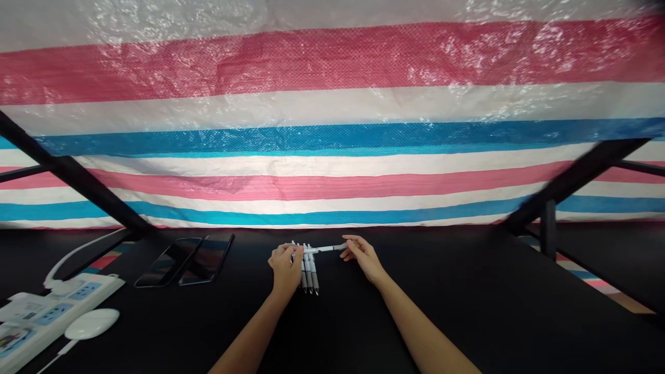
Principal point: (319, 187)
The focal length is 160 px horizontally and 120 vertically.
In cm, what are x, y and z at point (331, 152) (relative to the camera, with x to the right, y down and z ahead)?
(2.2, -8.2, 29.1)

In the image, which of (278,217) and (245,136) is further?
(278,217)

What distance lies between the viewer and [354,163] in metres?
0.307

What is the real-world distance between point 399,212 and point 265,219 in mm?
347

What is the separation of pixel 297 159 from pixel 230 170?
15.0cm

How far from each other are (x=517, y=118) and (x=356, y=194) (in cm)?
29.1

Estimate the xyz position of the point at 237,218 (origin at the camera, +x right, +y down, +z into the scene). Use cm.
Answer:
(-21.7, 11.0, 43.6)

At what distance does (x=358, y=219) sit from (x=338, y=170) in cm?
20.3

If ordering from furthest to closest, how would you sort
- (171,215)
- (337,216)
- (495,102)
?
(171,215) > (337,216) > (495,102)

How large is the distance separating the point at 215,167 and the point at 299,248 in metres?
0.291

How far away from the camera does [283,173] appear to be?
13.06 inches

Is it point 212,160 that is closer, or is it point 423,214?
point 212,160

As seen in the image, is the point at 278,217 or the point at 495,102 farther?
the point at 278,217

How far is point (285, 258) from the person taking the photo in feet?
1.151

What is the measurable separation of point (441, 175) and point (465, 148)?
0.077 meters

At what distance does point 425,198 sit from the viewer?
373 mm

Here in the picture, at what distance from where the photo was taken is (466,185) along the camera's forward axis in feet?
1.178

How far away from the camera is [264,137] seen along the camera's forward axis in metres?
0.265

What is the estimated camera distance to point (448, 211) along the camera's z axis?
435 millimetres

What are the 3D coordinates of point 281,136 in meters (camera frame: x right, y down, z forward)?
(-0.060, -0.109, 0.262)

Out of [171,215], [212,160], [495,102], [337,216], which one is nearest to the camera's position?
[495,102]

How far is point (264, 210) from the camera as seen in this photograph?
0.383 metres

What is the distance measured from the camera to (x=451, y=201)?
39.4 centimetres
